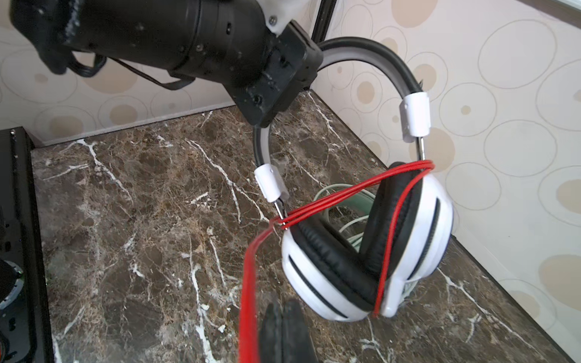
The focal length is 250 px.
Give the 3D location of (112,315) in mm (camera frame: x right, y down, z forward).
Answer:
(-252, 176, 355)

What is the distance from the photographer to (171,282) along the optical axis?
0.40m

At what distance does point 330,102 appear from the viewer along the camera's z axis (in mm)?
811

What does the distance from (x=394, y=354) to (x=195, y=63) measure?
480mm

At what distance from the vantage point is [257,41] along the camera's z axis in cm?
15.2

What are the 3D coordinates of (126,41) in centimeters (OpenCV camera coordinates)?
(-7.4, -6.0, 10.9)

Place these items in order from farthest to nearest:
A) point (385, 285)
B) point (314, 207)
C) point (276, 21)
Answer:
point (314, 207) → point (385, 285) → point (276, 21)

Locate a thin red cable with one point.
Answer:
(339, 197)

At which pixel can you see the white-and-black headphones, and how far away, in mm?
(426, 244), 186 mm

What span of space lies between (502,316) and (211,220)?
587 mm

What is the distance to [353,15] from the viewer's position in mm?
652

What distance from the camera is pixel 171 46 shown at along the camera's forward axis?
121mm

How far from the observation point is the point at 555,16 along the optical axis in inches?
15.26

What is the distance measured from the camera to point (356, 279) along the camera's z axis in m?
0.20

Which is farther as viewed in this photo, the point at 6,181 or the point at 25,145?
the point at 25,145

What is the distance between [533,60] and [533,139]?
0.13 meters

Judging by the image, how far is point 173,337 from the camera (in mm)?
359

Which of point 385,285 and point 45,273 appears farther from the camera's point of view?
point 45,273

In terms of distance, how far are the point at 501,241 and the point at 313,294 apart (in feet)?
1.82
